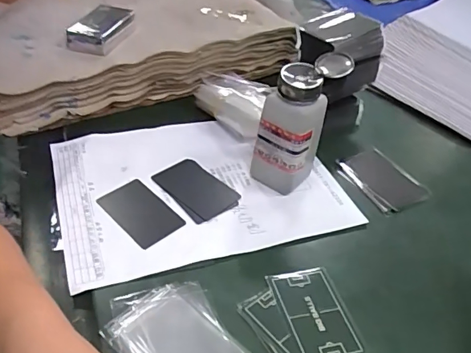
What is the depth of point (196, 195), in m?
0.491
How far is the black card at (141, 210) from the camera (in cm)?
46.0
